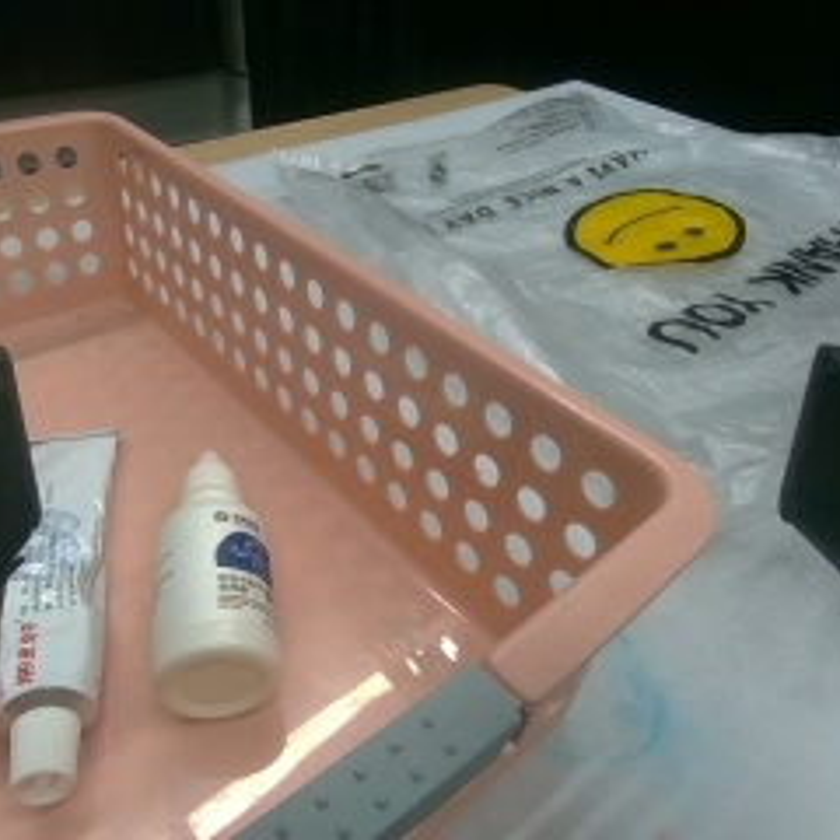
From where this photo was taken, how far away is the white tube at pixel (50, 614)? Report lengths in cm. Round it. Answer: 19 cm
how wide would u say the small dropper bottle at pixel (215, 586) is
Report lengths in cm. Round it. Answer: 3 cm
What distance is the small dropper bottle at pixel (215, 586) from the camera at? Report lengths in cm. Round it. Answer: 19 cm
